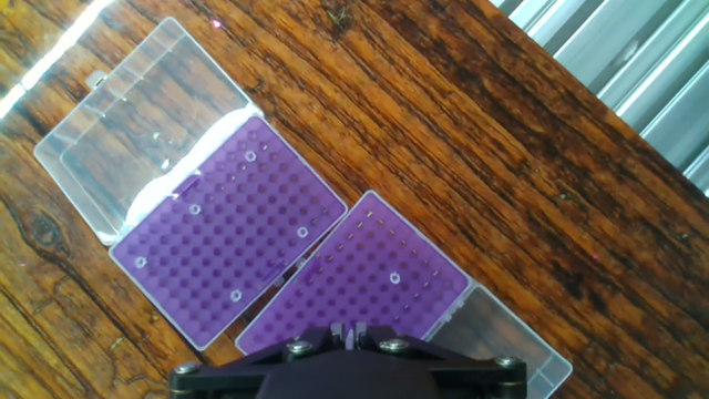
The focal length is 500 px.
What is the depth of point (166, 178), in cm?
34.4
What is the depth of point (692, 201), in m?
0.34
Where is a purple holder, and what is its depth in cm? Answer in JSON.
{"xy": [207, 251], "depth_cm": 29.8}
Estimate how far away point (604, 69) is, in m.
0.34
